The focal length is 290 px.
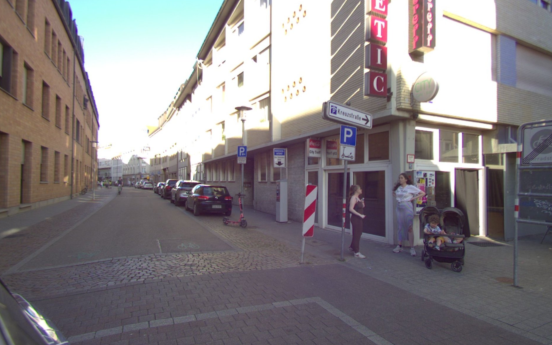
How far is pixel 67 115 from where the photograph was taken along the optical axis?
2346cm

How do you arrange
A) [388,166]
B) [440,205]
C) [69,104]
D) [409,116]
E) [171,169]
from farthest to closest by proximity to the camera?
[171,169] > [69,104] > [388,166] > [409,116] > [440,205]

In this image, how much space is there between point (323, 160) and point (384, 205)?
9.45ft

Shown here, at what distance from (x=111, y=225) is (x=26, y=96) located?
10836 mm

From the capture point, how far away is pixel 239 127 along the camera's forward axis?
1886 centimetres

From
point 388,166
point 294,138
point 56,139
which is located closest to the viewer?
point 388,166

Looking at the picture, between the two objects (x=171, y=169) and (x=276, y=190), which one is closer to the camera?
(x=276, y=190)

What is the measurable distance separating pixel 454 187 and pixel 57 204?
2187 centimetres

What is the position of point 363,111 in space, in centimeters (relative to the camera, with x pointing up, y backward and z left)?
(130, -649, -192)

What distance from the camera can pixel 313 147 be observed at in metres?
9.97

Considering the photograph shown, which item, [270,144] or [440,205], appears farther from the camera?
[270,144]

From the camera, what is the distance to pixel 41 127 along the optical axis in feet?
54.3

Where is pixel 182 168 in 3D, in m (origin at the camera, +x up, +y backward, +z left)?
(0.54, -37.90, 12.20)

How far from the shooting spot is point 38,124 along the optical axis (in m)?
16.2

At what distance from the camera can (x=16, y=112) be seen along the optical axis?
43.7 ft

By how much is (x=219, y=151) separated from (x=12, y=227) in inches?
506

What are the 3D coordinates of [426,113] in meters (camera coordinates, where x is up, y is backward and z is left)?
(1.40, -7.18, -3.65)

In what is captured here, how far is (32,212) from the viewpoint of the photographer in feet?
46.5

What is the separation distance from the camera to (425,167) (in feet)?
24.5

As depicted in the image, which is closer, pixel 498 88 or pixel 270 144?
pixel 498 88

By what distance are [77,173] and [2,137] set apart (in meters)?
18.0

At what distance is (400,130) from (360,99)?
1.55m

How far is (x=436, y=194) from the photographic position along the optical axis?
278 inches
